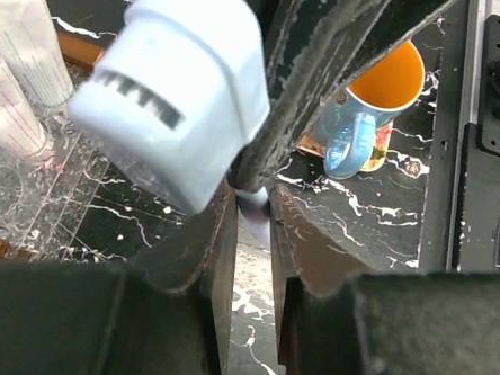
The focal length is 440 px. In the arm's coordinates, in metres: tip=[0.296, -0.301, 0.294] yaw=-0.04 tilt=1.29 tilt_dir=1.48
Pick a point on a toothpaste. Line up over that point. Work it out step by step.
Toothpaste: pixel (10, 18)
Spot straight below the gripper: (252, 195)
Error right in the picture ≈ -0.139 m
Error up in the picture ≈ 0.136 m
Picture right, in the arm's axes = (cos(yaw), sin(yaw)) = (cos(-0.04), sin(-0.04)) = (0.999, -0.040)
Picture up, in the arm's axes = (-sin(yaw), cos(yaw)) = (0.040, 0.999)
Move = error right · picture right + error up · picture up = -0.139 · (0.999, -0.040) + 0.136 · (0.040, 0.999) = (-0.133, 0.141) m
New position = tip + move = (0.296, -0.301) + (-0.133, 0.141) = (0.163, -0.160) m
Length of the move = √((-0.133)² + 0.141²) = 0.194 m
Lined up to begin with (within 0.02 m)? 0.194 ≥ 0.02, so no
